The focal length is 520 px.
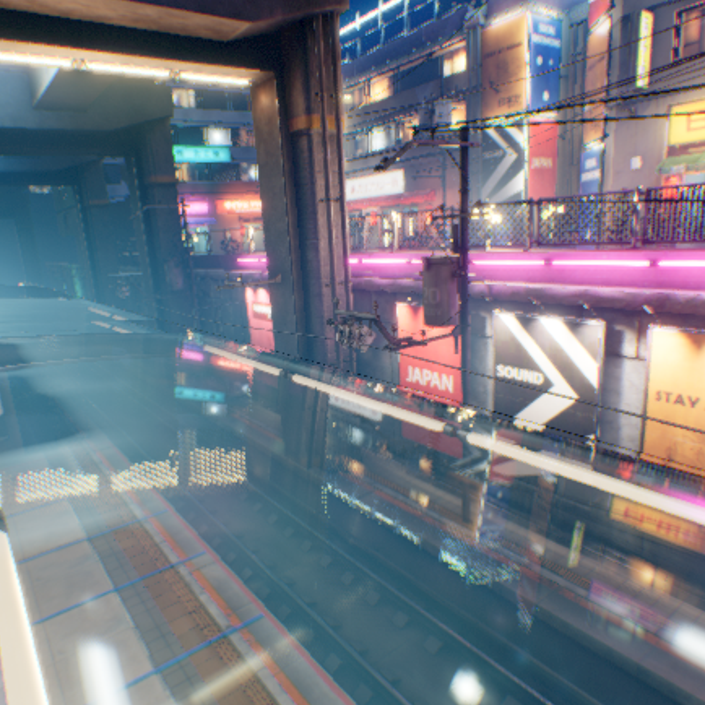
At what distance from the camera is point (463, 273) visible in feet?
41.8

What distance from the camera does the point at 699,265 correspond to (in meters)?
10.4

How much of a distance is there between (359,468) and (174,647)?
865 centimetres

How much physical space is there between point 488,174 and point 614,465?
93.2ft

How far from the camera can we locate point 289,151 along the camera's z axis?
618 inches

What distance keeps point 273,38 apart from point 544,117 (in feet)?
59.1

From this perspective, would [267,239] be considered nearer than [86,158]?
Yes

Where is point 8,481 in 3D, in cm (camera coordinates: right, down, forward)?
(-1236, 465, 1777)

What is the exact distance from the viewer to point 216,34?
13.3m

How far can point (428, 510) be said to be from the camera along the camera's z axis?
1494 centimetres

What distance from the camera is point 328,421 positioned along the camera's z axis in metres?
17.2

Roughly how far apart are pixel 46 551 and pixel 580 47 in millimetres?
32254

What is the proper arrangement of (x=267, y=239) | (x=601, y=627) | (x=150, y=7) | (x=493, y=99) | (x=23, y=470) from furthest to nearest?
(x=493, y=99), (x=23, y=470), (x=267, y=239), (x=150, y=7), (x=601, y=627)

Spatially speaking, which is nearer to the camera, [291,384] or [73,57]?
[73,57]

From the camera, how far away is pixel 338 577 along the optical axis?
555 inches

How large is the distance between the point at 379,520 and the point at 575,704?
20.4 ft

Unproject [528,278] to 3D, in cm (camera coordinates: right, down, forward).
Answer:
(439, -184, 1346)

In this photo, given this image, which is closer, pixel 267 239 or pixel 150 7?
pixel 150 7

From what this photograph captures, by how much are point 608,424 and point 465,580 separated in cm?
500

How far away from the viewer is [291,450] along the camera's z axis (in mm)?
18529

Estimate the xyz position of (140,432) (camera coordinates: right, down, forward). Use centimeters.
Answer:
(-1070, 406, 2536)

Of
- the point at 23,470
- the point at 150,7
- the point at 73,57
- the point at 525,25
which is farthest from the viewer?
the point at 525,25

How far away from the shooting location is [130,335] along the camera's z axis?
6.60m
